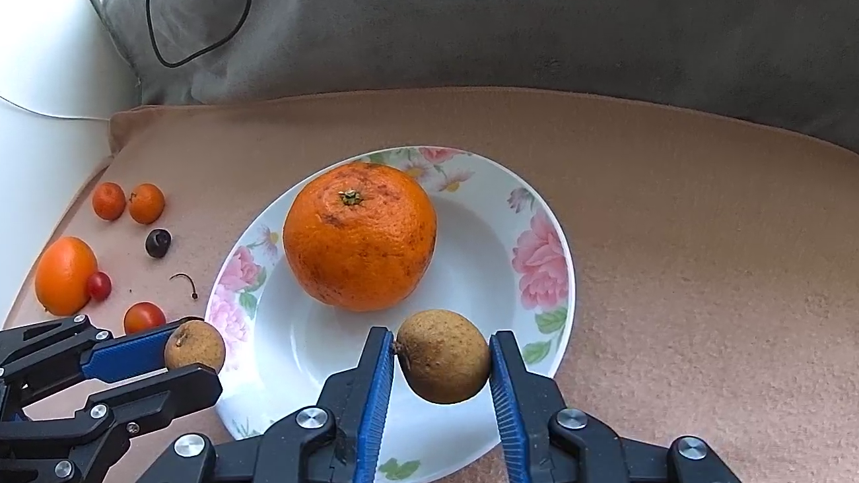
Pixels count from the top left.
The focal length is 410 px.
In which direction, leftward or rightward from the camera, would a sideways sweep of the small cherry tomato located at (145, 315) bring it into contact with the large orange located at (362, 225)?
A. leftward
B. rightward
B
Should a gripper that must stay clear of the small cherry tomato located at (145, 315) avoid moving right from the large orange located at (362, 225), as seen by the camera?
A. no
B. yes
A
